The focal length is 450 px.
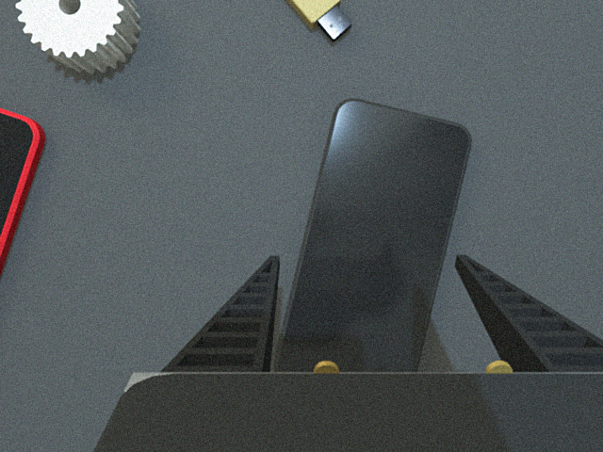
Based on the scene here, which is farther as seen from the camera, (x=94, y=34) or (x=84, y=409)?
(x=84, y=409)

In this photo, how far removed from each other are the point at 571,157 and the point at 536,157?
0.017 m

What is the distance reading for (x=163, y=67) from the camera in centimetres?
22.2

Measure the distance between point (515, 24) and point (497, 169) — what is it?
2.87 inches

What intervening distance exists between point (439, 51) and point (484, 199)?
0.077 meters

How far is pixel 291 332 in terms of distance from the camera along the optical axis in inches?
8.44

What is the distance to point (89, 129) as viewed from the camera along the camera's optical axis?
0.727 feet

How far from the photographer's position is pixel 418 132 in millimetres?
214

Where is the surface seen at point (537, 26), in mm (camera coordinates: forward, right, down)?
(223, 118, -100)

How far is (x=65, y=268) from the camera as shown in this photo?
8.73 inches

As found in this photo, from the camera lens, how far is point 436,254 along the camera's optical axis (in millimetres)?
215

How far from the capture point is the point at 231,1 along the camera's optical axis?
222mm

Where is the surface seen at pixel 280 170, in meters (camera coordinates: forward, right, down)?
(0.222, -0.011, -0.027)

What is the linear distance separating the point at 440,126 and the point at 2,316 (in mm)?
235

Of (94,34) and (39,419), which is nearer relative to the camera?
(94,34)

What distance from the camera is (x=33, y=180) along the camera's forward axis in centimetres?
22.2
